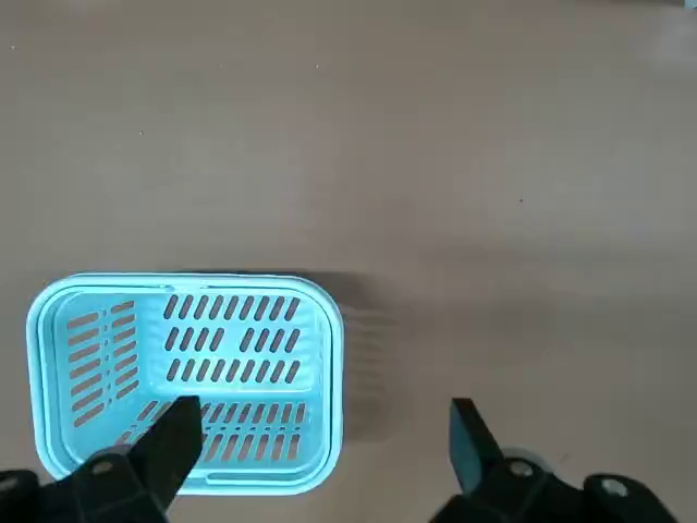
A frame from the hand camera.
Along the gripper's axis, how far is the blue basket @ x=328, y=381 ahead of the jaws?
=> 10.6 inches
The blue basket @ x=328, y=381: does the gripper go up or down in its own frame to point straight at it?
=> down
